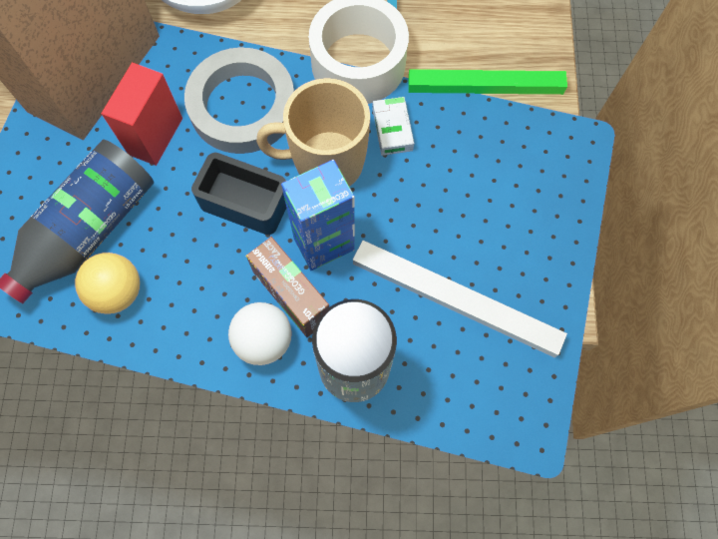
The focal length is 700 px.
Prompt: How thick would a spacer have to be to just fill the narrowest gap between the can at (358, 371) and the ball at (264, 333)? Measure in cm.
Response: 2.8 cm

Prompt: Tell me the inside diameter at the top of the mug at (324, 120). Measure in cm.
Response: 7.0 cm

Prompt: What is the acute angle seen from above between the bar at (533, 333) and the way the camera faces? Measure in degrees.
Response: 65 deg

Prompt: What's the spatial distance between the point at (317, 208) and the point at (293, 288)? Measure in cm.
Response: 9.2 cm

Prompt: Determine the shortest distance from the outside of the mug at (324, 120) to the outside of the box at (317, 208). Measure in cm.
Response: 2.5 cm

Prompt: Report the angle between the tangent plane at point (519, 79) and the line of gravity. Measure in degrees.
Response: 90 deg

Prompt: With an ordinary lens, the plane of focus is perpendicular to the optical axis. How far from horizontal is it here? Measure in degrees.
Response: 18 deg

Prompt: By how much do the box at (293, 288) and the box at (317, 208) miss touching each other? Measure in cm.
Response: 1.5 cm

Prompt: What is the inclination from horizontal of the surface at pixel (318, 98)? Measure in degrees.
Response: 89 deg

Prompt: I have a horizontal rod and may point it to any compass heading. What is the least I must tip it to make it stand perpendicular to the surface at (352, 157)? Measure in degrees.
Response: 1 deg

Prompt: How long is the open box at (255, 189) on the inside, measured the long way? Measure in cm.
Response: 7.1 cm

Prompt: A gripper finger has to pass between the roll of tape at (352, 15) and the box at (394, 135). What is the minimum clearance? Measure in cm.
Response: 0.8 cm

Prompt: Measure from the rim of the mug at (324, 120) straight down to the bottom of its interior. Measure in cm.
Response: 8.4 cm

